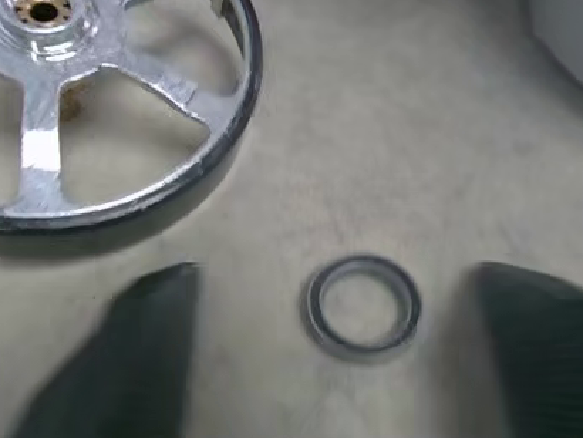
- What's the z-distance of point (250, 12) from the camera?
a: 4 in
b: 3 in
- a
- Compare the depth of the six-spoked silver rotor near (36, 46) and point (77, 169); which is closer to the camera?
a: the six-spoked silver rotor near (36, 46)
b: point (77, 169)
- a
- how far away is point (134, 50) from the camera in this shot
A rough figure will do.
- 4 in.
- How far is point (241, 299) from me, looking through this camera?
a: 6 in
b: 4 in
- b
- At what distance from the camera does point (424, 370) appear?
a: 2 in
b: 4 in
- b
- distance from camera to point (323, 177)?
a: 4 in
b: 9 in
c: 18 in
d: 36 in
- a
